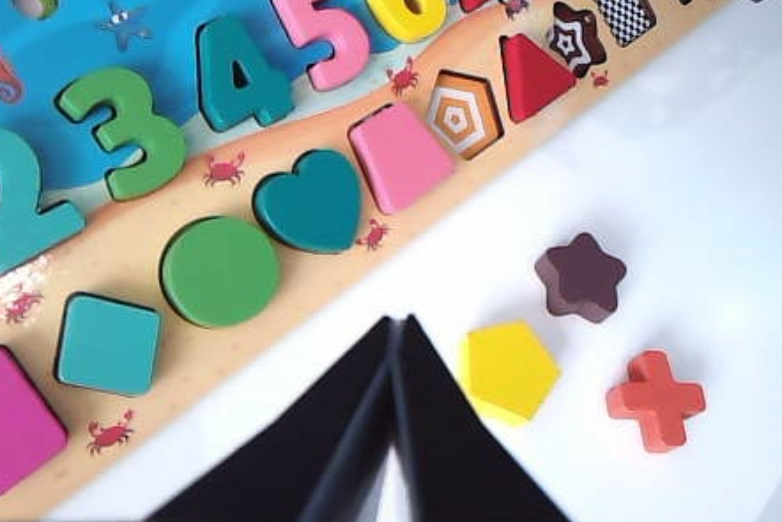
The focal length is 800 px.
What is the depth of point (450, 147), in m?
0.302
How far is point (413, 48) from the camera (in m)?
0.300
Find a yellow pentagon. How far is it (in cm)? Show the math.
Pixel: (506, 368)
Edge pixels: (477, 329), (535, 413)
Size in the image = sqrt((535 - 477)^2 + (413 - 329)^2) = 102 px
Real size ≈ 3.5 cm
Depth = focal length * real size / size in the image = 800 * 3.5 / 102 = 27.5 cm
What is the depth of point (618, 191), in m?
0.357
